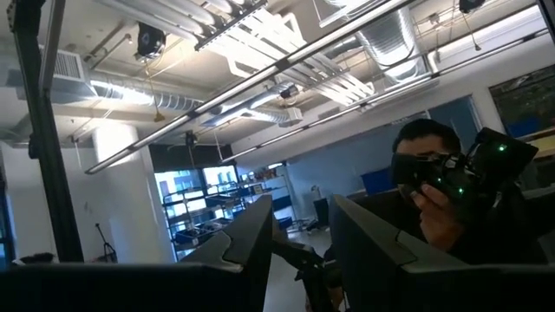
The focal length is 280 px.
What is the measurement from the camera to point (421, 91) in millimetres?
4705

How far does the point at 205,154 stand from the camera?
5.264 m

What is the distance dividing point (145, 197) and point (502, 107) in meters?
5.477

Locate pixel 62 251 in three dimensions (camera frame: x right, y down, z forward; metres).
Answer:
(-0.475, 0.204, 0.610)

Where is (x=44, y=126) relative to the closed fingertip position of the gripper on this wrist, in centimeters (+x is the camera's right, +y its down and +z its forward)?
(-54.9, -9.4, 53.0)

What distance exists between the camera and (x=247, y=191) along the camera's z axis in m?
5.289

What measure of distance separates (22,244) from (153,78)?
2519 millimetres

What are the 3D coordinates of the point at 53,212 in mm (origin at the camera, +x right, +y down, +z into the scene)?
(-505, 121, 622)

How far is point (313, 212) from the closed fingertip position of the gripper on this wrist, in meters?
5.158

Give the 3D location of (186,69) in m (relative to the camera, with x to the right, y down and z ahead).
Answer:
(-1.106, -1.056, 3.326)

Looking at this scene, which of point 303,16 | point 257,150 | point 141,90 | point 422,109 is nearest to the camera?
point 303,16

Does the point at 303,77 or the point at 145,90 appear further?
the point at 303,77

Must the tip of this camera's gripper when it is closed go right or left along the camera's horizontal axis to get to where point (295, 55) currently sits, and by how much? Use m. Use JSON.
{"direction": "right", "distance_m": 0.127}

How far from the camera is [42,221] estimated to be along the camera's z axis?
11.379ft

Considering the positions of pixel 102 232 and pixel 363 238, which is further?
pixel 102 232

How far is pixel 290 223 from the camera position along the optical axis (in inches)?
204.54

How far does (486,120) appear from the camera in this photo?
13.871 feet

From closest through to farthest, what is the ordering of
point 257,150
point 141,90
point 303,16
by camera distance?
point 303,16
point 141,90
point 257,150

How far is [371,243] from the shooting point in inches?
2.74

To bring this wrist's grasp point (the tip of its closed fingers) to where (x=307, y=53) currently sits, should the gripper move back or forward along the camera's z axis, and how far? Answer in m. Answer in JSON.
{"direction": "forward", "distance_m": 2.266}

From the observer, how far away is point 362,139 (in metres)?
5.077

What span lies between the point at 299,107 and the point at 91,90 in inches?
135.03

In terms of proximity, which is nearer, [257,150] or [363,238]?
[363,238]

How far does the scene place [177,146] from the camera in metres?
5.071

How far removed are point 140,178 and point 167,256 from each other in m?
1.228

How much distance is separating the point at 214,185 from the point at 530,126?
195.18 inches

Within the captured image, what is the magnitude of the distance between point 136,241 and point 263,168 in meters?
2.457
